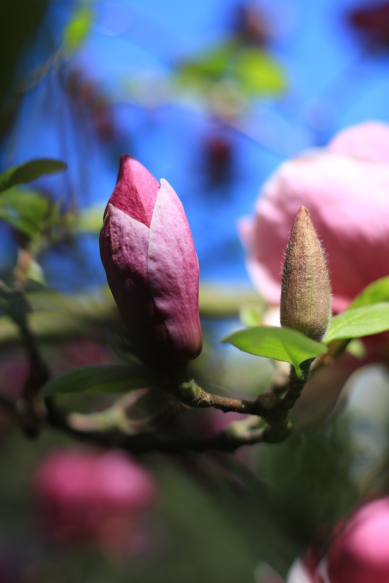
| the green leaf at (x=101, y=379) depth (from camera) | 21 centimeters |
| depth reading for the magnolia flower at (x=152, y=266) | 19 centimeters |
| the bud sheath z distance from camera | 20 centimeters |
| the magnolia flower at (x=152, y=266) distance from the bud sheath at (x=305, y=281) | 4 centimeters |
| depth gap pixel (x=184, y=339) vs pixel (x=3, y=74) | 3 centimeters |
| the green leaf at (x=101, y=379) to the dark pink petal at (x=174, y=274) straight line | 4 centimeters |
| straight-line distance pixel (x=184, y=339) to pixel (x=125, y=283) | 2 centimeters |
